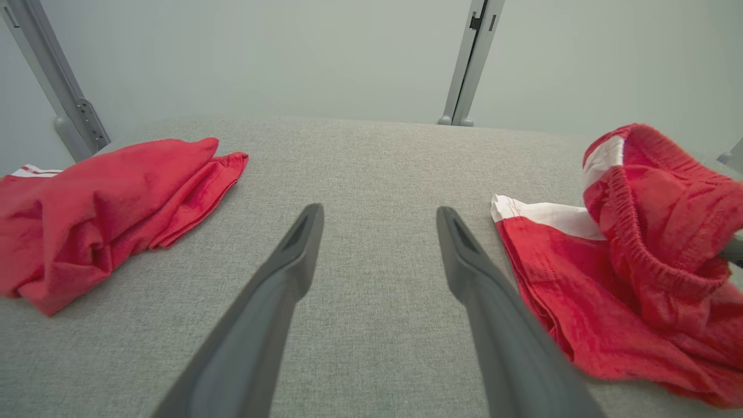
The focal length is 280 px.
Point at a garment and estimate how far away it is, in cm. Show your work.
Location: (630, 296)
Endpoints: (617, 130), (617, 379)
Span in pixels = 379 - 130 = 249 px
Actual span ≈ 17.0 cm
Distance = focal length × actual span / span in pixels = 280 × 17.0 / 249 = 19.1 cm
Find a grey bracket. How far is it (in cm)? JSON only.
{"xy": [480, 26], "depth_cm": 68.2}
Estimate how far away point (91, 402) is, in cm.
15.0
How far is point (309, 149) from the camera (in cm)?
35.8
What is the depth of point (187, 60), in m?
0.677
